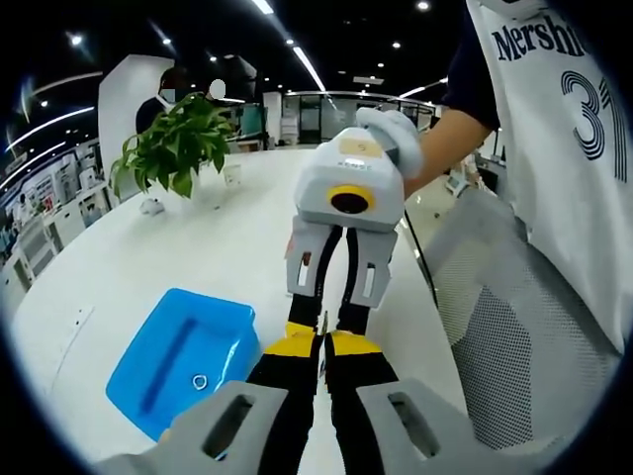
- Guess how far the spot at pixel 342,218 is from the lens.
A) 0.15 metres B) 0.10 metres
- A)
- Guess how far the spot at pixel 348,103 is from the lens.
A) 5.26 metres B) 10.61 metres
- A)
- Guess how far the spot at pixel 354,138 is from the lens.
A) 0.04 metres B) 0.06 metres C) 0.12 metres D) 0.09 metres
- C)
- Guess how far the spot at pixel 408,265 is from the lens.
A) 0.23 metres B) 0.34 metres
- B)
- Guess how far the spot at pixel 407,358 is from the lens.
A) 0.09 metres B) 0.19 metres C) 0.38 metres D) 0.05 metres
- B)
- Guess how far the spot at pixel 241,190 is from the lens.
A) 0.68 metres B) 2.18 metres C) 0.38 metres D) 1.21 metres
- A)
